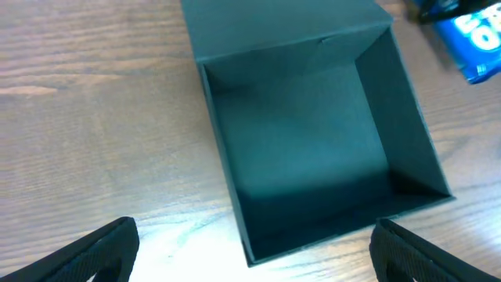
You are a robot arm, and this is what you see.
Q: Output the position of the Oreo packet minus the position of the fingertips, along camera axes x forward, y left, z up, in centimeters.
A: 21.4, -27.0, 16.7
